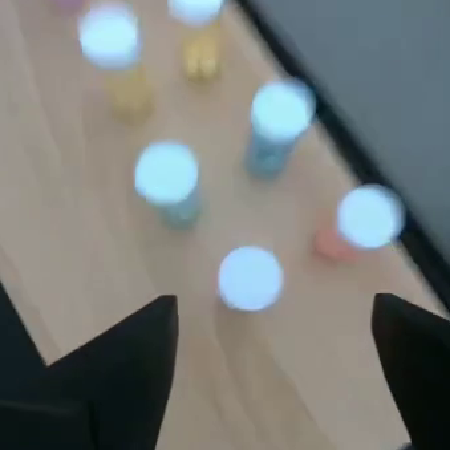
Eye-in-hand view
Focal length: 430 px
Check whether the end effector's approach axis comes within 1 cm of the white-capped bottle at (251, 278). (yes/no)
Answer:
no
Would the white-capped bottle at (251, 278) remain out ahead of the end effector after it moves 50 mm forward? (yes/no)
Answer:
yes
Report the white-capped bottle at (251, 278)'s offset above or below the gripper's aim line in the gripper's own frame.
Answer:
down by 2.2 cm
